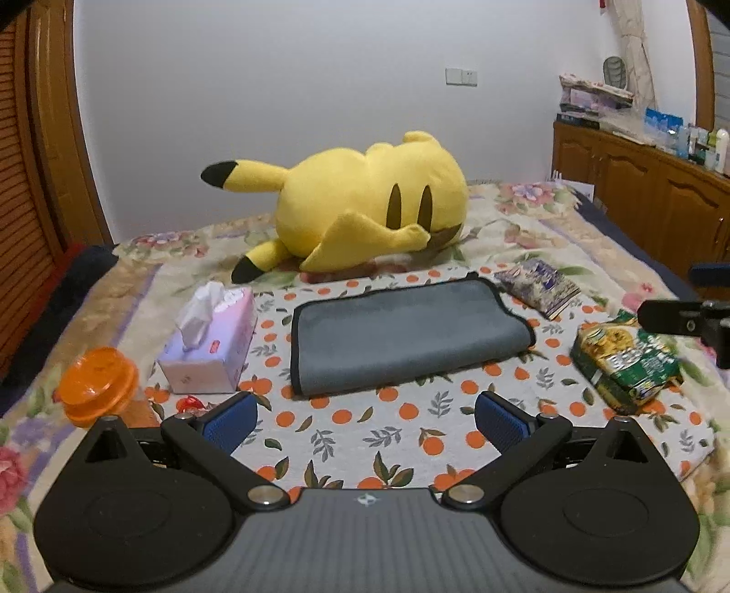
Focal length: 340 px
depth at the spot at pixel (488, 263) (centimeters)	64.7
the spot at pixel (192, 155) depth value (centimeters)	138.1
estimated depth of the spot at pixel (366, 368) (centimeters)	37.5
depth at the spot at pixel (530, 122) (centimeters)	151.5
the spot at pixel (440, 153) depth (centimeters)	61.2
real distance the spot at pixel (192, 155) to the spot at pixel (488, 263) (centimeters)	149.9
